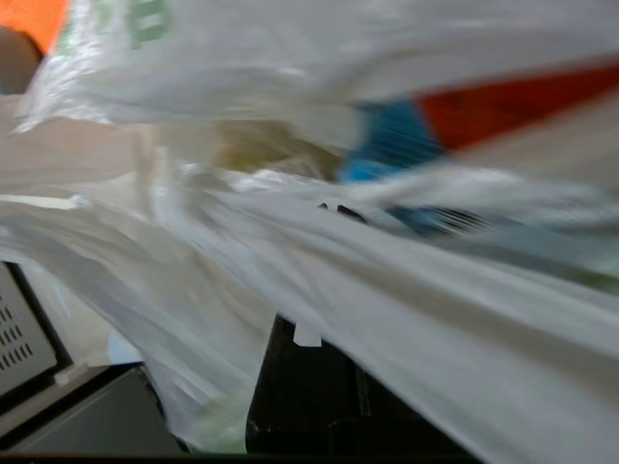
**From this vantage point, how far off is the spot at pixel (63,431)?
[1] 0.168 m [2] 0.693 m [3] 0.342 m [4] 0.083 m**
2

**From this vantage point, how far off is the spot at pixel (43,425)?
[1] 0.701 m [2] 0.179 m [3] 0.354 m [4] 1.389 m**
1

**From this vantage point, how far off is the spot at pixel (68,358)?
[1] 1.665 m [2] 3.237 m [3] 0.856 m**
3

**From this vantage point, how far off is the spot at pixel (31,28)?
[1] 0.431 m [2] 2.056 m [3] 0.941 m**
1

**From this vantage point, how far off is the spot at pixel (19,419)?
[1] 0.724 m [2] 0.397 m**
1

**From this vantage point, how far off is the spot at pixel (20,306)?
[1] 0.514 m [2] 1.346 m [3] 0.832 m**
3

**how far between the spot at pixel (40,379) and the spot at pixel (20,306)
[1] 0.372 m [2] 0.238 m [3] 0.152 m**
3

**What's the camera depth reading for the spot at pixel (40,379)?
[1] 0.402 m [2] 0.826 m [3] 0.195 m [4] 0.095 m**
2

